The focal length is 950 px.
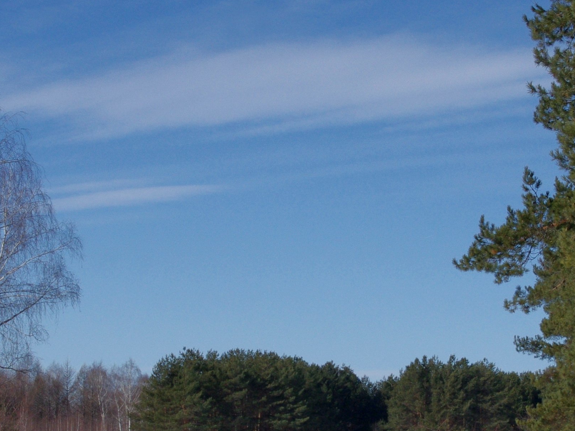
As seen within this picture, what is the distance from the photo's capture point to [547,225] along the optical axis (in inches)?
767

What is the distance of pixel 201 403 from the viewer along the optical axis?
5865 cm

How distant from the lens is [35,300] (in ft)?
73.2

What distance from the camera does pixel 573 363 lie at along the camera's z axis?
17.6m

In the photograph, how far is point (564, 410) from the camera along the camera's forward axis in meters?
25.5

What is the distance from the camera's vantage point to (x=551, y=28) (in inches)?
736

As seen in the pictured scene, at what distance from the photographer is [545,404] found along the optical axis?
25827 mm

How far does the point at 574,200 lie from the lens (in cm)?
1802

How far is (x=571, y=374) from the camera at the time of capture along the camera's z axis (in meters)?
18.7
